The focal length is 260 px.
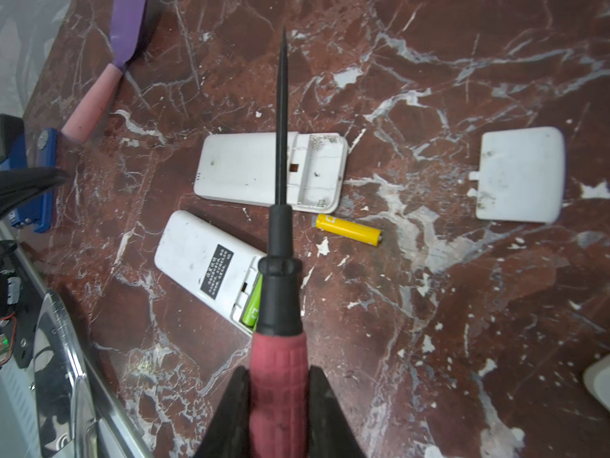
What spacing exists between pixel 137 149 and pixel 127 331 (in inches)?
7.39

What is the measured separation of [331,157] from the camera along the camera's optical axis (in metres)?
0.19

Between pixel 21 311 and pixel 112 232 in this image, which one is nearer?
pixel 112 232

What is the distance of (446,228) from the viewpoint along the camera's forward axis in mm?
167

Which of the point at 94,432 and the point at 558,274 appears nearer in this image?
the point at 558,274

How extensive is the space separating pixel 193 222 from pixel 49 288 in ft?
0.77

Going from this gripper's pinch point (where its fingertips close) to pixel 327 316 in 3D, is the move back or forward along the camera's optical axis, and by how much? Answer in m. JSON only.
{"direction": "forward", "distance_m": 0.088}

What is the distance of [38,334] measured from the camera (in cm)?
25.7

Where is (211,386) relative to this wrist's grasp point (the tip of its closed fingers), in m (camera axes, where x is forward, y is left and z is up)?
(0.107, 0.064, -0.068)

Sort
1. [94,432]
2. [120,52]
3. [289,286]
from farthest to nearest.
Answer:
[120,52] → [94,432] → [289,286]

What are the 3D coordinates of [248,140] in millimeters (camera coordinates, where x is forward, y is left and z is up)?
(205, 47, 67)

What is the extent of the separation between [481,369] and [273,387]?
129 mm

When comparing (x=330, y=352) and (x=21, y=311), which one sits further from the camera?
(x=21, y=311)

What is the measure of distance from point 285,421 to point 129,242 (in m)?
0.26

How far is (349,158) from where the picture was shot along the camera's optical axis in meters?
0.19

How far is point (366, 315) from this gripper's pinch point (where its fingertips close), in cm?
9.5

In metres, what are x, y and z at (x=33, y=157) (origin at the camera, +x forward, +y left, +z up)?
(0.364, 0.435, 0.108)

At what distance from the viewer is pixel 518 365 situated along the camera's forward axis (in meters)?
0.15

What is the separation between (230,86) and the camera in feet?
0.81

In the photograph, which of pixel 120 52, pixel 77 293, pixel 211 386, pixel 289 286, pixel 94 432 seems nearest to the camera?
pixel 289 286

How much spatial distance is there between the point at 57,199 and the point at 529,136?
19.55 inches

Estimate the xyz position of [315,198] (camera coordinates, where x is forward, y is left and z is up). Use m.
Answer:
(0.186, -0.006, 0.020)

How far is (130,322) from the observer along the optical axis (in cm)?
24.1

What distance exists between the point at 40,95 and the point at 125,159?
29.3 cm

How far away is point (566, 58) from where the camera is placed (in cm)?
16.3

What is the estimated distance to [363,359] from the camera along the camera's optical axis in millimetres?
169

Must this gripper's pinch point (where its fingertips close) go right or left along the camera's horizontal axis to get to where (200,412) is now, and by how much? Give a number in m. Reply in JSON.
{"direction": "left", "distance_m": 0.073}
